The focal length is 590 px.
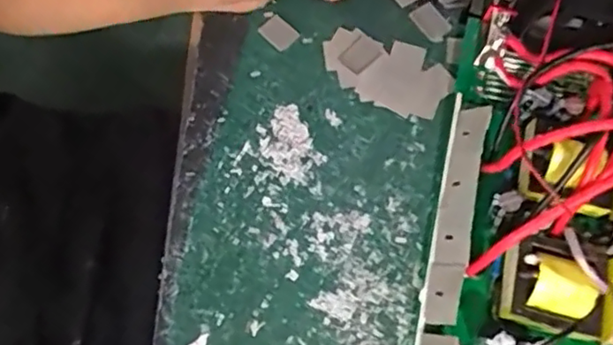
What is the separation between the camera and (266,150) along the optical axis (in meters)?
0.37

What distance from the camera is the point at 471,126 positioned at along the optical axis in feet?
1.17

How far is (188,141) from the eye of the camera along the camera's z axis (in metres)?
0.37

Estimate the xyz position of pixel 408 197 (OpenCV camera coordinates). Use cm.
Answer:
(6.1, 1.5, 36.2)

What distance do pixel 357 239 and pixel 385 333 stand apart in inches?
2.18

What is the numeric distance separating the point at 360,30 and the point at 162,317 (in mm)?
223

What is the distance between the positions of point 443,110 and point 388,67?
45 mm

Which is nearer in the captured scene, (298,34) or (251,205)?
(251,205)

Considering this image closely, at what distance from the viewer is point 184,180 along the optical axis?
0.36 m

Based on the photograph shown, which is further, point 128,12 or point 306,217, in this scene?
point 128,12

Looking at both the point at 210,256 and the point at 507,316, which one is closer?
the point at 507,316

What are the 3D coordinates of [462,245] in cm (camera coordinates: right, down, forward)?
(8.5, 4.0, 33.1)

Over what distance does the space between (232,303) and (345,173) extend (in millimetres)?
103

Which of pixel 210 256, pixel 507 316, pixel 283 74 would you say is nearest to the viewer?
pixel 507 316

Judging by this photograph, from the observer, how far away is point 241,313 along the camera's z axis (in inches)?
13.25

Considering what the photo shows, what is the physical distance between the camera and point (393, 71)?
387 mm

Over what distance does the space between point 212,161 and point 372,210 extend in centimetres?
10.2

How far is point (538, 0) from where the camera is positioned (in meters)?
0.35

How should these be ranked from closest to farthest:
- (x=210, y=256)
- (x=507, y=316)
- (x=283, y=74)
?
(x=507, y=316) → (x=210, y=256) → (x=283, y=74)

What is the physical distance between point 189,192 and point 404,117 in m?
0.14

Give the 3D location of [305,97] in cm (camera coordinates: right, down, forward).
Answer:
(-0.1, -4.8, 38.2)

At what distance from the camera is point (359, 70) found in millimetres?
383

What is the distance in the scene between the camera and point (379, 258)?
0.35 metres
